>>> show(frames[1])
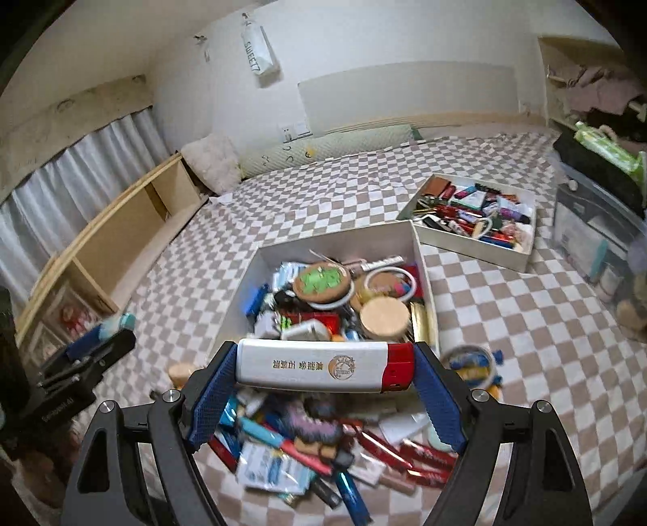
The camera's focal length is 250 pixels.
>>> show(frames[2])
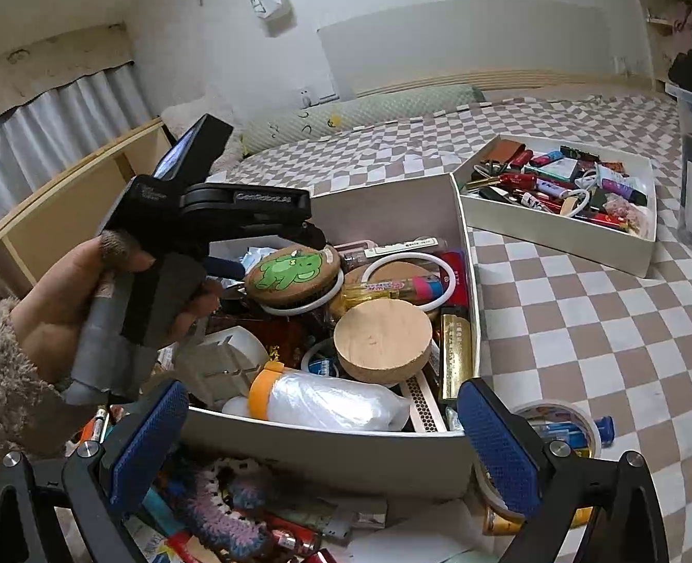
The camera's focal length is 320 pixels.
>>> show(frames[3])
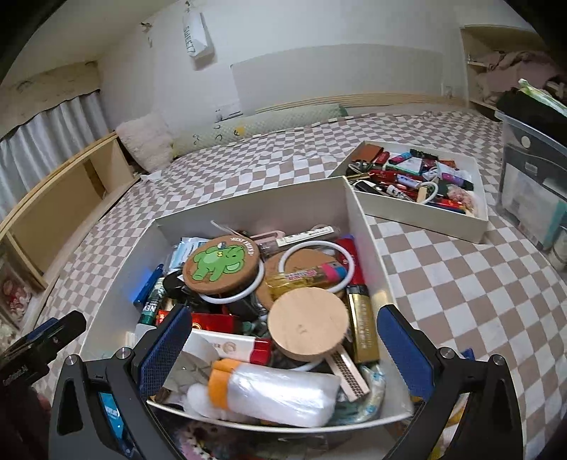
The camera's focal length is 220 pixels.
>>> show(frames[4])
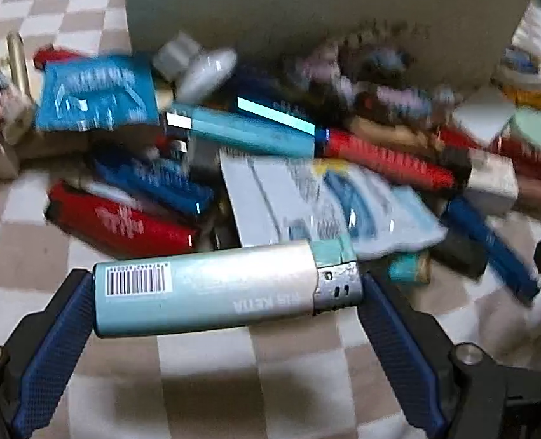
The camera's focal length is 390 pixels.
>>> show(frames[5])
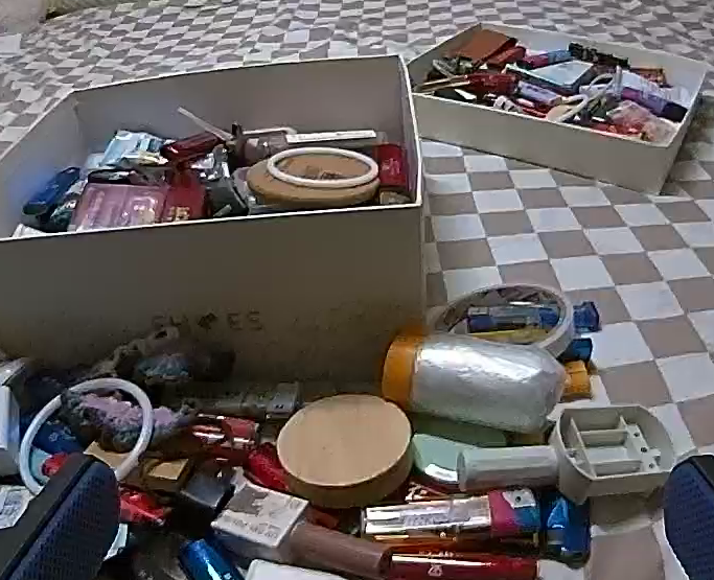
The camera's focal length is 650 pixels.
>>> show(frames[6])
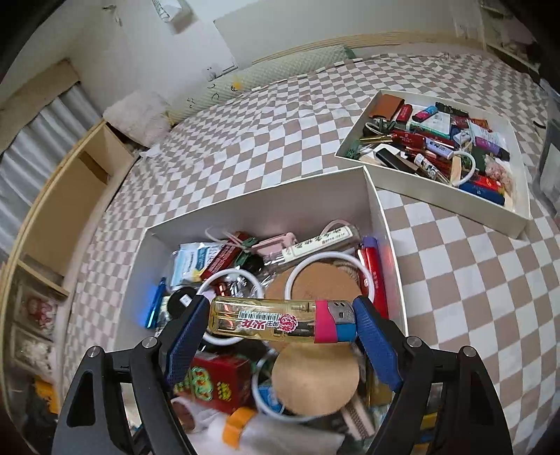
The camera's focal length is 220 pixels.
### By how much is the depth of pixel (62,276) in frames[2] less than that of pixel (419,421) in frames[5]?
21.5 cm

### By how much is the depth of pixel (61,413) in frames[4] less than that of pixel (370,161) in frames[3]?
33.5 cm

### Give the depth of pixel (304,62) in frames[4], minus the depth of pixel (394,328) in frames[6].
14.6 cm

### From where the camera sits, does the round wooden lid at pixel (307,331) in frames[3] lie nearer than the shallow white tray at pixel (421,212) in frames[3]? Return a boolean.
true

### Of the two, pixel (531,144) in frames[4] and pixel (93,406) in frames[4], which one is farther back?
pixel (531,144) in frames[4]

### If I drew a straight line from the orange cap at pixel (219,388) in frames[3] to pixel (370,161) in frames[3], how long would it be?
51.1 cm

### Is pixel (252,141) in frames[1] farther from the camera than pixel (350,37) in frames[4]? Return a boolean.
true

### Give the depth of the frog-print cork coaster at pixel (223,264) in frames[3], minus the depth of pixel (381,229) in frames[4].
7.0 cm

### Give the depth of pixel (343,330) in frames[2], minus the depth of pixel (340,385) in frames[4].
5.7 cm

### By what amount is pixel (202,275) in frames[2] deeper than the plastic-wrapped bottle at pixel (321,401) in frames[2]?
3.7 cm

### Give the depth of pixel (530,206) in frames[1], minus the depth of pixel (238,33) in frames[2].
-46.8 cm

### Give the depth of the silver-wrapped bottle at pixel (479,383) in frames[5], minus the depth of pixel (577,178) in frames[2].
-7.8 cm

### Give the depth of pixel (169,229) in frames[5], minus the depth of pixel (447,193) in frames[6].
10.5 cm

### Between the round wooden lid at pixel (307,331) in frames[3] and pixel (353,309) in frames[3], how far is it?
5.7 cm

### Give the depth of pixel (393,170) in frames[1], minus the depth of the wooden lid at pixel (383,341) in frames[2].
62.4 cm

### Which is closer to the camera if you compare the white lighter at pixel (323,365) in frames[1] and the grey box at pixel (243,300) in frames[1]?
the white lighter

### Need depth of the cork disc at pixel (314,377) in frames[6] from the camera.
13.5 cm

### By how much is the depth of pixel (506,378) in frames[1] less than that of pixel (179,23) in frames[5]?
79.6 cm

